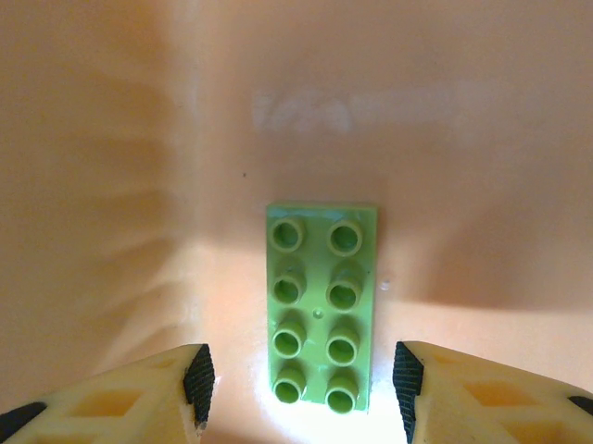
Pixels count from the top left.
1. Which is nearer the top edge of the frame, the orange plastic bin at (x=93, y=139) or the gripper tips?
The orange plastic bin at (x=93, y=139).
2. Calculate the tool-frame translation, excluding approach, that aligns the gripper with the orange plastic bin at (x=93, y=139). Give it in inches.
Left: 2.0 in; up: 2.1 in.
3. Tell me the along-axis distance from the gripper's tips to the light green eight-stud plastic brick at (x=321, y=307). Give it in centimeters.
1.6 cm.
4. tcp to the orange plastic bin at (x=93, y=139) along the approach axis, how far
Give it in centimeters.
2.0 cm.
